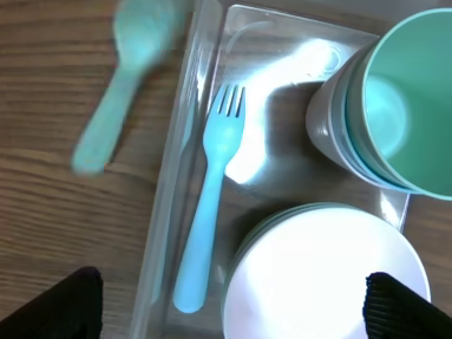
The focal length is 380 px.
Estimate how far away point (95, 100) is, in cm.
26.2
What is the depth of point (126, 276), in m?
0.267
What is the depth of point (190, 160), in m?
0.269
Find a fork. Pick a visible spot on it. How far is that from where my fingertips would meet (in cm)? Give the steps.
Where the fingertips would meet: at (233, 285), depth ~ 9.5 cm
Fork: at (210, 215), depth ~ 25.1 cm
Ahead = object depth - fingertip depth = 25.1 - 9.5 = 15.6 cm
Right of the fingertips ~ -1.7 cm
Down from the fingertips ~ 0.9 cm
Total distance = sqrt(ahead**2 + right**2 + down**2) = sqrt(15.6**2 + (-1.7)**2 + 0.9**2) = 15.7 cm
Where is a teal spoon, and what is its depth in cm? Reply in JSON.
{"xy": [124, 65], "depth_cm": 26.3}
